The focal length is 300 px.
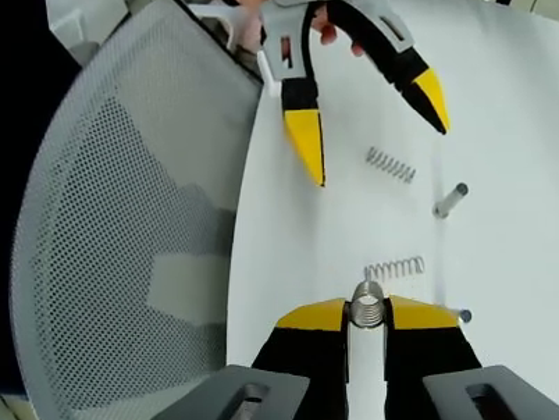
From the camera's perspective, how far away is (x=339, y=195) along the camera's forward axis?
0.276m

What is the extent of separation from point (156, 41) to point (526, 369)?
461 mm

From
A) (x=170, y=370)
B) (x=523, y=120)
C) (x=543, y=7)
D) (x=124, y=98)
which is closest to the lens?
(x=124, y=98)

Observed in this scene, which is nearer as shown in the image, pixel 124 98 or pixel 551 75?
pixel 124 98

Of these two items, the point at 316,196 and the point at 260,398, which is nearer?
the point at 260,398

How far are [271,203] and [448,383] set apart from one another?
0.802ft

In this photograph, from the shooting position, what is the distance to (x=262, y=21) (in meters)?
0.168

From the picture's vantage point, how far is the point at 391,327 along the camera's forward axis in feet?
0.280

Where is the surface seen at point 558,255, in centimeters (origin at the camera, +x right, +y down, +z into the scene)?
(28.5, 6.2, 20.6)

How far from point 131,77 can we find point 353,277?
0.255m

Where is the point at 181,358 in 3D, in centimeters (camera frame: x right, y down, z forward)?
(-10.2, 14.1, 24.8)

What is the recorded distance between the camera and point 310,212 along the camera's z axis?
0.277 m

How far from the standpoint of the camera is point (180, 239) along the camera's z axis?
26.5cm

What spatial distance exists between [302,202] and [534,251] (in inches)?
9.71

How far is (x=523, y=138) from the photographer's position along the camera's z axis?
255 millimetres

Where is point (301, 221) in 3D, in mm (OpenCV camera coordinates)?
(20, 11, 275)

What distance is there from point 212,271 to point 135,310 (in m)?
0.095

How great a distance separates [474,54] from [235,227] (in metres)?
0.390

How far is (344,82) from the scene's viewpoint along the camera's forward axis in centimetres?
32.1

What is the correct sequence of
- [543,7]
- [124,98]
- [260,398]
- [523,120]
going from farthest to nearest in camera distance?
[543,7]
[523,120]
[124,98]
[260,398]

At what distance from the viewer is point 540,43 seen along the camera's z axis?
29.5 cm

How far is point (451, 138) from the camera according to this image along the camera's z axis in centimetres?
27.3

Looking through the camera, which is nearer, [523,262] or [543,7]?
[523,262]
